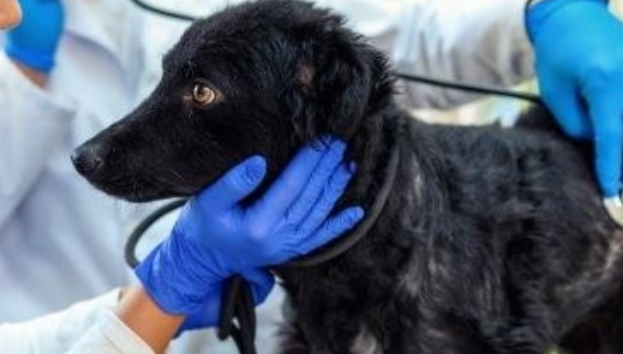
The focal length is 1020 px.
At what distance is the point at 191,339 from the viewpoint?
57.6 inches

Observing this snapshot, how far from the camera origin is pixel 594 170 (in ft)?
3.81

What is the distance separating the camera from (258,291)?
1.08 metres

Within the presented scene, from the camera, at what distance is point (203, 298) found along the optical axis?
103 cm

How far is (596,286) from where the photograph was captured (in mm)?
1148

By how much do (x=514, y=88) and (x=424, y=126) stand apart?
462mm

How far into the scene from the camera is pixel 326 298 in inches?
39.6

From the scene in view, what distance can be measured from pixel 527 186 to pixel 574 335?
0.26 metres

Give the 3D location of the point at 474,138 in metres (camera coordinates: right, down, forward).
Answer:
(0.18, -0.04, 1.13)

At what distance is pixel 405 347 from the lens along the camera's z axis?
3.24 feet

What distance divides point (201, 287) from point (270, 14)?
0.28 metres

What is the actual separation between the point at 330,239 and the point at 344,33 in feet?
0.64

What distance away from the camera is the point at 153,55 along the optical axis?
145cm

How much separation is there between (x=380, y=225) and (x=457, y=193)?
0.11m

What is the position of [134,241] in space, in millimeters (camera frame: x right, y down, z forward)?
(-198, 72, 1129)

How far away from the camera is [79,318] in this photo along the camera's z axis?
1.16 metres

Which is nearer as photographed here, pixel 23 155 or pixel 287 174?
pixel 287 174

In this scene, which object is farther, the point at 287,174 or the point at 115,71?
the point at 115,71

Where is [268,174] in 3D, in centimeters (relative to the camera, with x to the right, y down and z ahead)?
(-4, 0, 98)

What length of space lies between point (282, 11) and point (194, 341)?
640 mm

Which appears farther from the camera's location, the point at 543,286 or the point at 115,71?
the point at 115,71
